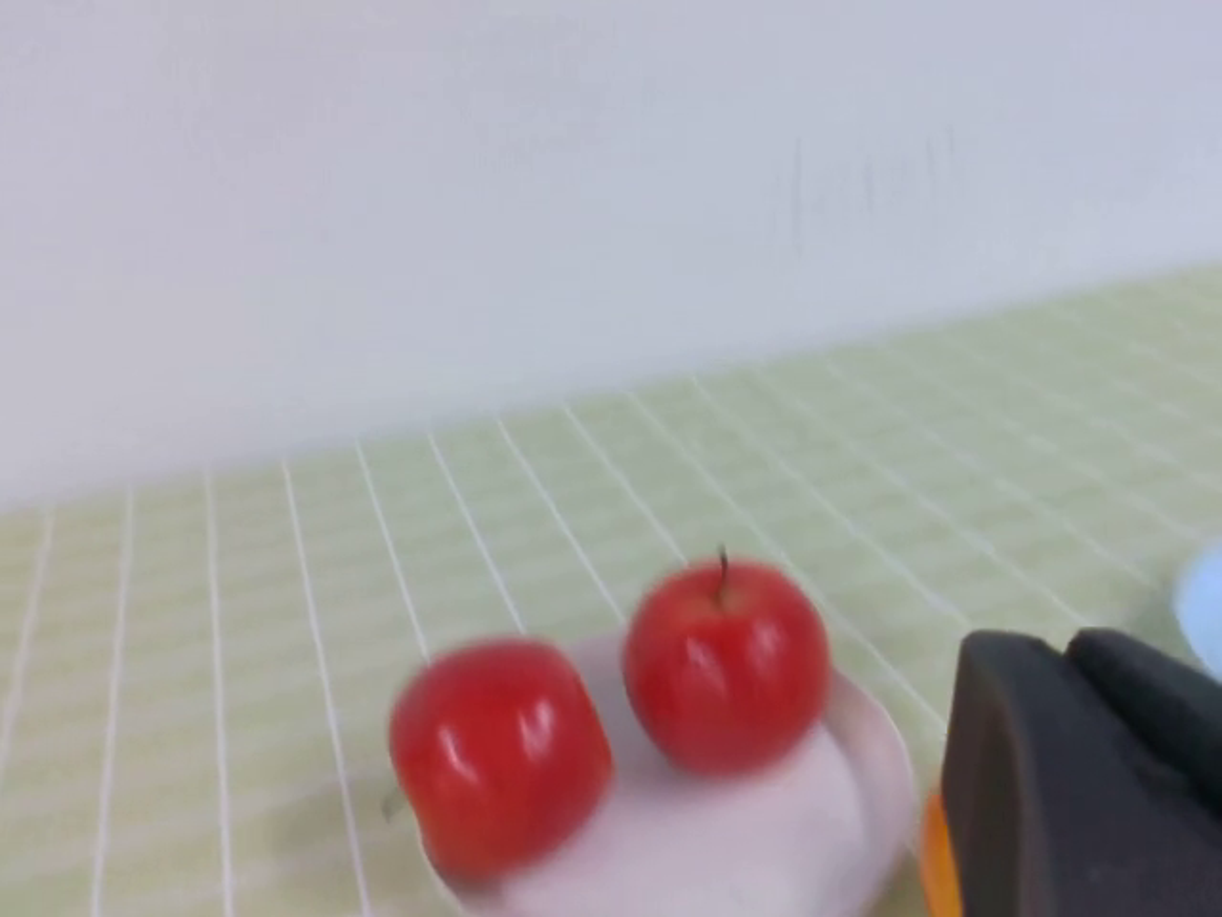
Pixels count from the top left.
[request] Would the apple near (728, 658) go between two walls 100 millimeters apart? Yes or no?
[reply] yes
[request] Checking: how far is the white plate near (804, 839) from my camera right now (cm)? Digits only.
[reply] 42.1
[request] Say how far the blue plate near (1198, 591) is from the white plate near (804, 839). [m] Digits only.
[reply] 0.229
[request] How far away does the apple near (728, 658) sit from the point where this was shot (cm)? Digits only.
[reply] 41.3
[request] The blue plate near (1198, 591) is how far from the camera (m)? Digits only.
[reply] 0.518
